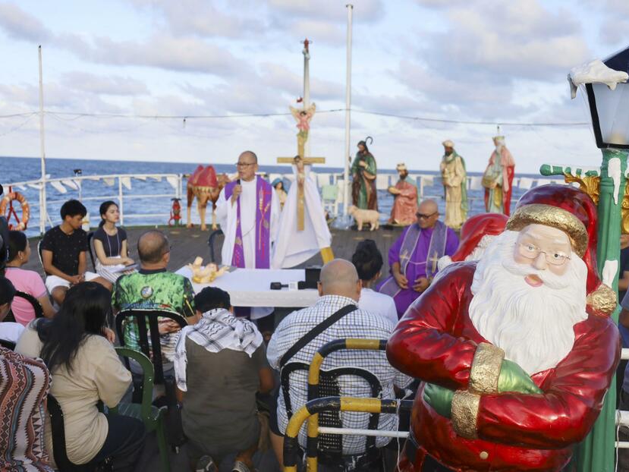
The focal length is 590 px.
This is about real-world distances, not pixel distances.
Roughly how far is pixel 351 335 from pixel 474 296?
102cm

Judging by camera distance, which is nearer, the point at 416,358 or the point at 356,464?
the point at 416,358

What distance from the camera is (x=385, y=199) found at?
150 feet

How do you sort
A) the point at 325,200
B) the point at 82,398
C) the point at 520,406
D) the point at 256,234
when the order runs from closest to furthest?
the point at 520,406 < the point at 82,398 < the point at 256,234 < the point at 325,200

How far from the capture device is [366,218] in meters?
12.7

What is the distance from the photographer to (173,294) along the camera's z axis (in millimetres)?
3683

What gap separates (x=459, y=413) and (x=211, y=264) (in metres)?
3.93

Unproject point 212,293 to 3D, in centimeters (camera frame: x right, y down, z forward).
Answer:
(-54, 30, 311)

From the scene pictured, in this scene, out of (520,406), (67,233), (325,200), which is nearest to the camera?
(520,406)

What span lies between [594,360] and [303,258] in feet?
16.5

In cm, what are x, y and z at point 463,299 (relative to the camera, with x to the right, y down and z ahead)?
(46, 20, 183)

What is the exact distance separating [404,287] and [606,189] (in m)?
3.10

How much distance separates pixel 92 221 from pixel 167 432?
24.1 m

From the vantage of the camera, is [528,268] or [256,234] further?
[256,234]

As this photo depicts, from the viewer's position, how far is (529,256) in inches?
67.1

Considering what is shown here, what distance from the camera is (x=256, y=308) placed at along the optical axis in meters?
5.51

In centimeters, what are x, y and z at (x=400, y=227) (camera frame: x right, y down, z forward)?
(193, -20, 1321)

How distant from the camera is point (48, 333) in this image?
8.89 ft

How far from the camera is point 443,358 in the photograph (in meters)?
1.64

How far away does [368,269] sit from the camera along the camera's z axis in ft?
14.7

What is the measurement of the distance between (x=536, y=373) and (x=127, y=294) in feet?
8.89

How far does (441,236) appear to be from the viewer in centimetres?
505

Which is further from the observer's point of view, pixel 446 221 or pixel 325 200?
pixel 325 200
